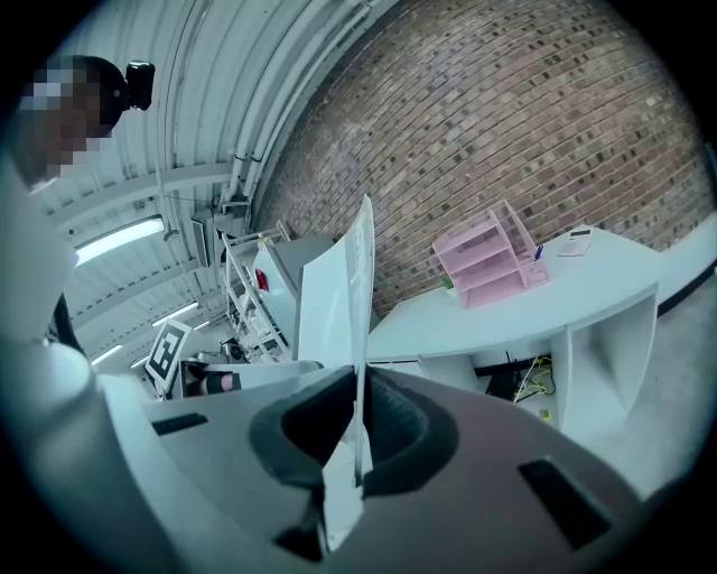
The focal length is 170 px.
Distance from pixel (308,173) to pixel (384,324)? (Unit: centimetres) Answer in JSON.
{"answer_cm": 133.3}

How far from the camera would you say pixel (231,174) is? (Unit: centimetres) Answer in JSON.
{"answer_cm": 132.0}

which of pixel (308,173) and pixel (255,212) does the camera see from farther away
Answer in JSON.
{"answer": "pixel (255,212)"}

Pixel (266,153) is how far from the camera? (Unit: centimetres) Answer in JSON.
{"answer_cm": 119.1}

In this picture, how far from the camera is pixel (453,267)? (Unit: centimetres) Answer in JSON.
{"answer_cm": 57.4}

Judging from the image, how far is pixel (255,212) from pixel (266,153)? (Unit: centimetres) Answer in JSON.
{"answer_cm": 100.5}

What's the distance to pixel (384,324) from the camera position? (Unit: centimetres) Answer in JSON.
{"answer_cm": 99.6}

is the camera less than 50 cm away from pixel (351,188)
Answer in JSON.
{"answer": false}

